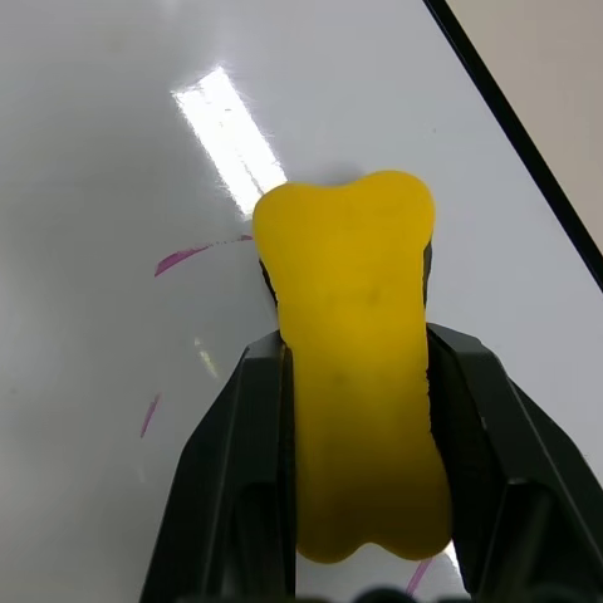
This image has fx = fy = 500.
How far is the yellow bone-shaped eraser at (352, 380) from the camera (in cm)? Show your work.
True size: about 6.2 cm
Endpoints: (342, 184), (361, 546)
Apparent size = sqrt((361 - 342)^2 + (546 - 184)^2) = 362 px
Distance from the camera = focal length * true size / apparent size = 500 * 6.2 / 362 = 8.6 cm
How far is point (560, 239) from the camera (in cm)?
12.1
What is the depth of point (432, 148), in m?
0.120
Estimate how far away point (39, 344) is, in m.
0.112
